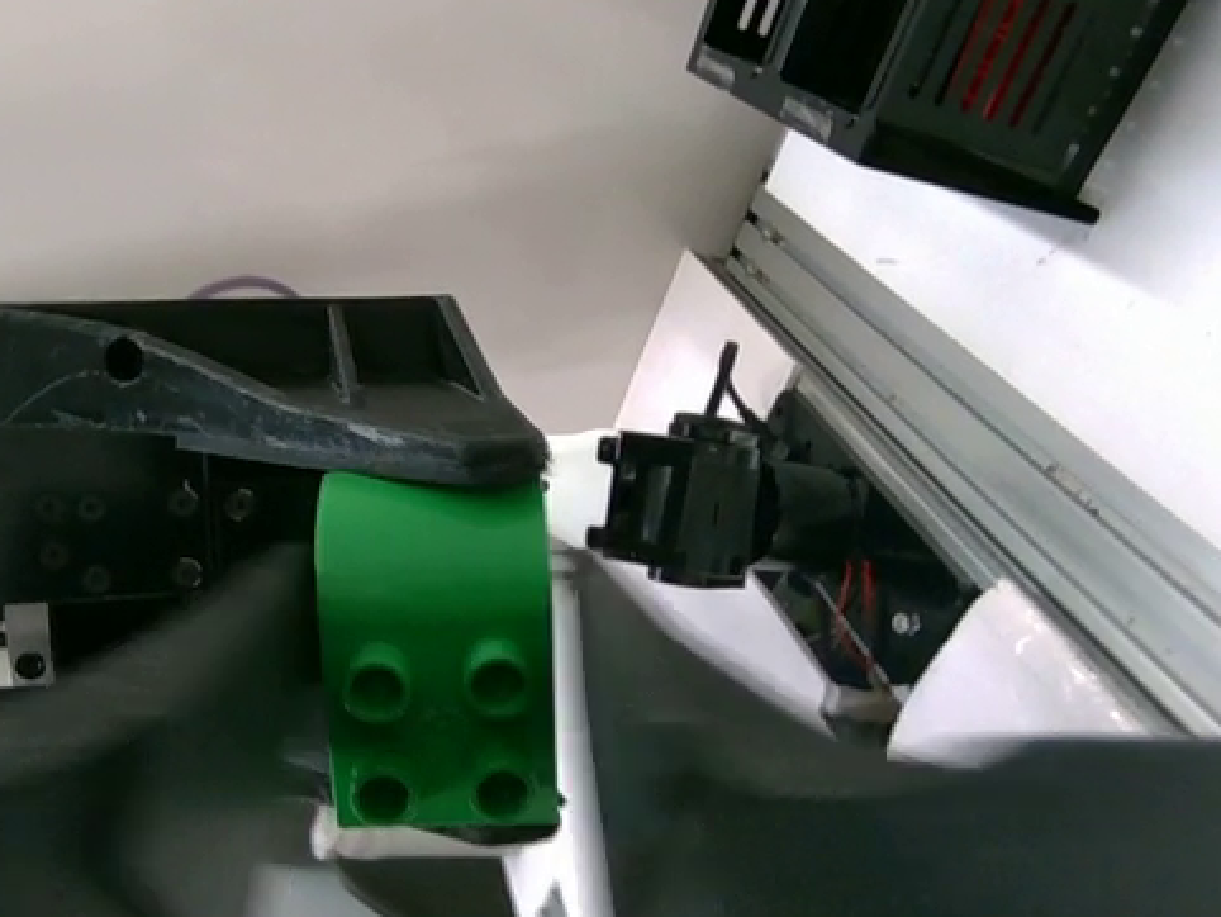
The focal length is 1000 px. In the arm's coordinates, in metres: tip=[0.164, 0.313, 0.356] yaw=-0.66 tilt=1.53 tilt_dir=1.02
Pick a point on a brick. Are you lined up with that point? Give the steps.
Brick: at (434, 652)
Going straight down, the gripper lands: right of the picture
Gap right in the picture: about 0.006 m, ignoring height (the point only appears left of the landing spot because of the viewpoint)
Gap up in the picture: about -0.016 m
Picture right, in the arm's axes = (cos(yaw), sin(yaw)) = (cos(-0.66), sin(-0.66)) = (0.790, -0.613)
Picture up, in the arm's axes = (-sin(yaw), cos(yaw)) = (0.613, 0.790)
Move = gap right * picture right + gap up * picture up = 0.006 * (0.790, -0.613) + (-0.016) * (0.613, 0.790) = (-0.005, -0.016) m
Target = tip + move = (0.164, 0.313) + (-0.005, -0.016) = (0.159, 0.297) m
Length of the move = sqrt((-0.005)^2 + (-0.016)^2) = 0.017 m
Lined up (within 0.02 m)? 0.017 < 0.02, so yes
